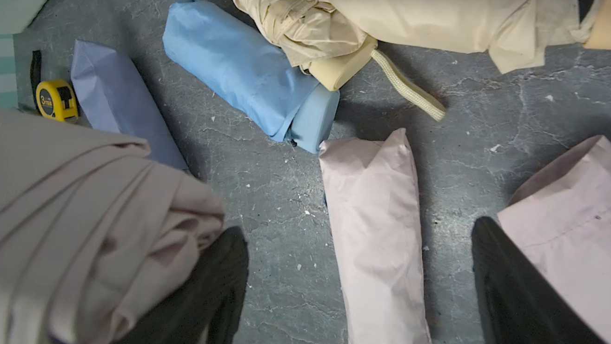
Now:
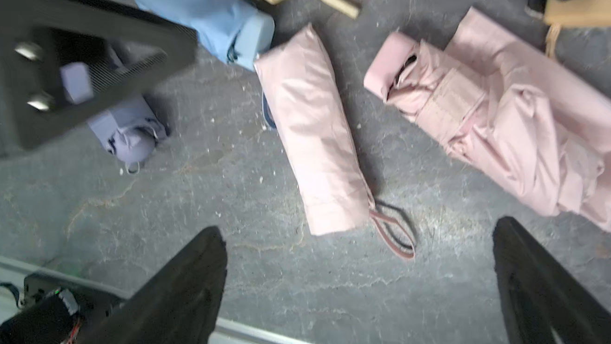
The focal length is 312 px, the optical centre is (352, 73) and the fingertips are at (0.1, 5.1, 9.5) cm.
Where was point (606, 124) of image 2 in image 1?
out of view
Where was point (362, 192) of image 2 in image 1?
out of view
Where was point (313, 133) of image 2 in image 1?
[382, 279]
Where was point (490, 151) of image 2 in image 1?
out of view
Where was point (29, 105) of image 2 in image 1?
out of view
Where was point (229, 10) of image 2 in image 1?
[283, 79]
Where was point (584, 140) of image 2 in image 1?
out of view
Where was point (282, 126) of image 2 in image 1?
[345, 254]
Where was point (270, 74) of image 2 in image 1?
[342, 188]
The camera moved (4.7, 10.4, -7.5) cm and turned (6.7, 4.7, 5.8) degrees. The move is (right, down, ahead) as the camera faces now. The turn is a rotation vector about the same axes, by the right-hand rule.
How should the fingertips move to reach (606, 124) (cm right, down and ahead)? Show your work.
Match in image 1: out of view, so can't triangulate
Depth ≈ 22.4 cm
Right of the camera ≈ 18.2 cm
Down from the camera ≈ 3.4 cm
Offset = (right, down, depth) - fingertips = (18.2, 3.4, 22.4) - (0.1, 5.1, 9.5) = (18.1, -1.7, 12.9) cm
Is that point where the fingertips would close? no
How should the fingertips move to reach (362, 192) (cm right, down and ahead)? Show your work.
Match in image 1: out of view, so can't triangulate
Depth ≈ 28.3 cm
Right of the camera ≈ 0.9 cm
Down from the camera ≈ 10.0 cm
Offset = (right, down, depth) - fingertips = (0.9, 10.0, 28.3) - (0.1, 5.1, 9.5) = (0.8, 4.9, 18.8) cm
Is that point where the fingertips would close? no
